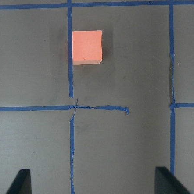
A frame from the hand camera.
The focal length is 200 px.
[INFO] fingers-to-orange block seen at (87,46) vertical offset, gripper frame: up 139 millimetres
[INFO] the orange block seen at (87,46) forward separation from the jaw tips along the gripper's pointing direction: 276 millimetres
